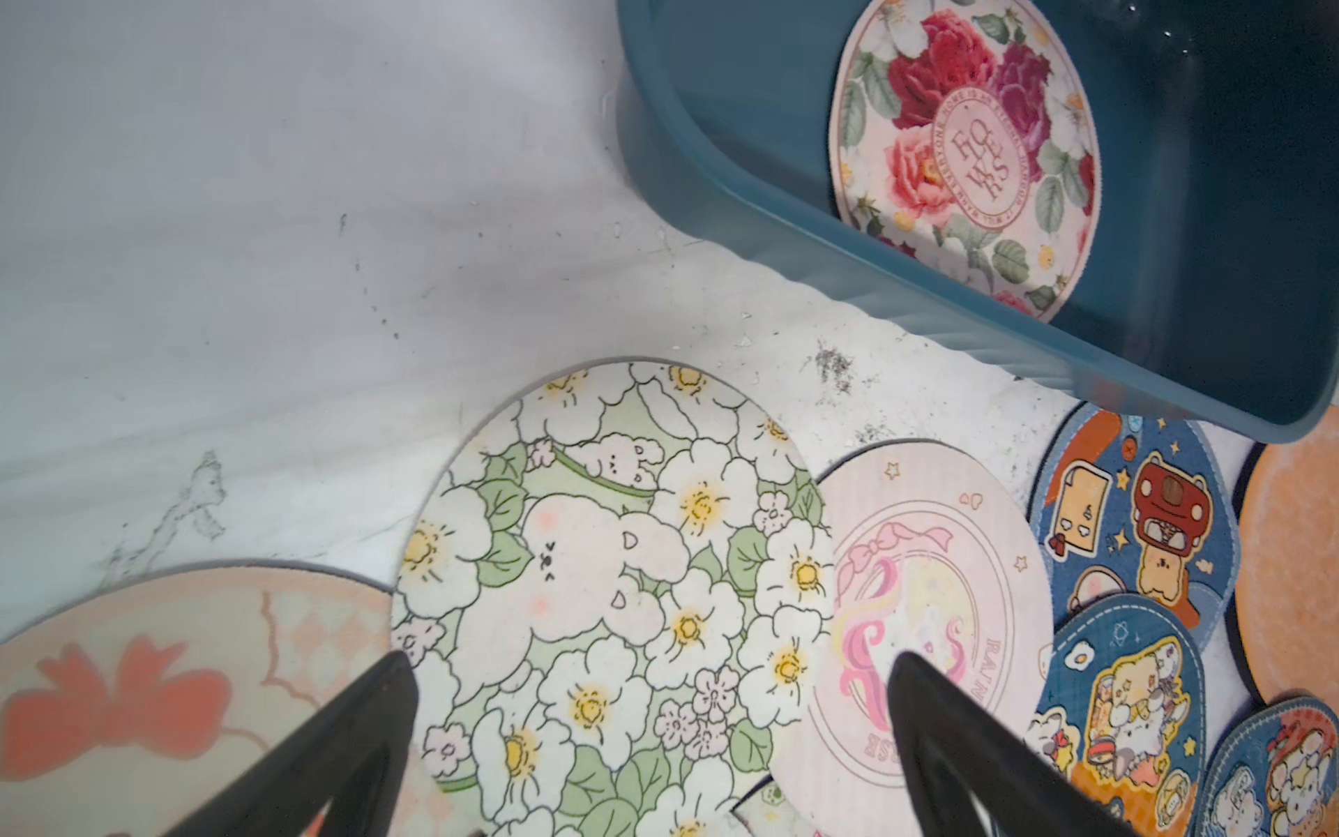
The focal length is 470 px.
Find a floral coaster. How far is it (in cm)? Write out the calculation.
Pixel: (611, 614)
Edges: (395, 599), (831, 599)
Size in the image = 831 - 395 = 436 px
True size ≈ 17.6 cm
Distance from the camera = focal length × true size / size in the image = 470 × 17.6 / 436 = 19.0 cm
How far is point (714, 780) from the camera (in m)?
0.197
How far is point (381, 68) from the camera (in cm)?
16.2
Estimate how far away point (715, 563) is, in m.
0.198
